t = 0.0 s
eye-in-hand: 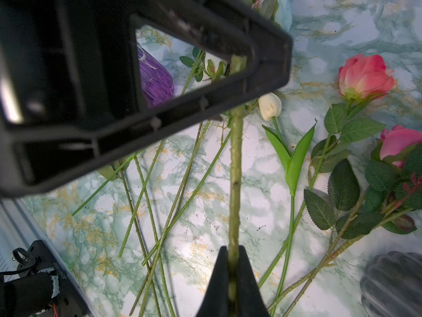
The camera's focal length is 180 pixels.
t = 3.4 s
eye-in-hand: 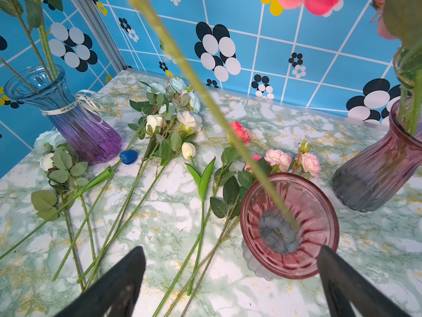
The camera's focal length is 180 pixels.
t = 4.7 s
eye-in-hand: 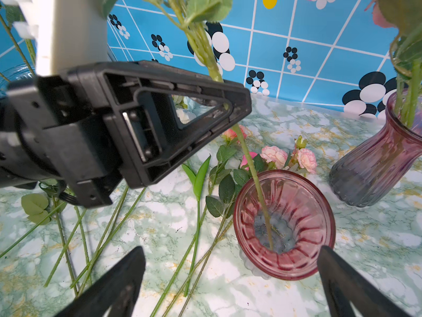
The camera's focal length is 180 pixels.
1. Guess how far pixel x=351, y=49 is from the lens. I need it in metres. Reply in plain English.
From where the picture was taken, pixel x=351, y=49 is about 0.397 m away.
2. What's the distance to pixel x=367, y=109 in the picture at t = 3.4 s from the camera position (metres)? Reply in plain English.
The camera sees pixel x=367, y=109 in the picture at t = 3.4 s at a depth of 0.481 m.
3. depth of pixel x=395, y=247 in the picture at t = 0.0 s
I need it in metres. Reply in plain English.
The distance from the camera to pixel x=395, y=247 in the picture at t = 0.0 s is 0.213 m.
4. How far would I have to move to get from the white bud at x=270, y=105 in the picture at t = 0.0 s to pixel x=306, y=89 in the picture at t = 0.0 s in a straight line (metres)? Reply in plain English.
The real-world distance between the white bud at x=270, y=105 in the picture at t = 0.0 s and pixel x=306, y=89 in the picture at t = 0.0 s is approximately 0.080 m.
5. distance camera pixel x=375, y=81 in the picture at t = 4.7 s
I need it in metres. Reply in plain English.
From the lens, pixel x=375, y=81 in the picture at t = 4.7 s is about 0.424 m away.
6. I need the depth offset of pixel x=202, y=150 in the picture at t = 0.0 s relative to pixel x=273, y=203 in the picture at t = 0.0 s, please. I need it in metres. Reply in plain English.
The extra depth of pixel x=202, y=150 in the picture at t = 0.0 s over pixel x=273, y=203 in the picture at t = 0.0 s is 0.060 m.
